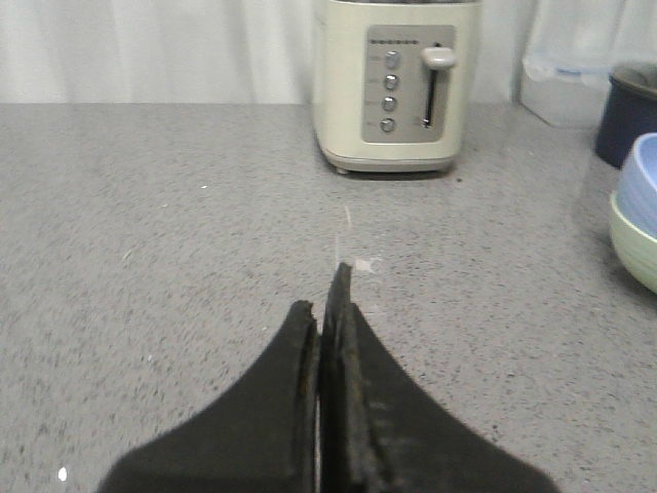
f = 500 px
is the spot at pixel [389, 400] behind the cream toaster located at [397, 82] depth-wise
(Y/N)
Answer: N
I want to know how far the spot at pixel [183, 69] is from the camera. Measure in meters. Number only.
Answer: 0.724
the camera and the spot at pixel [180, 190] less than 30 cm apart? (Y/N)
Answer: N
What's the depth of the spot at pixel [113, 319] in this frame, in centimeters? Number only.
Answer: 33.7
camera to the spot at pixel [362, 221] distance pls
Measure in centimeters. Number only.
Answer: 45.7
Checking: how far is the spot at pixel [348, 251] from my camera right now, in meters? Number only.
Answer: 0.413
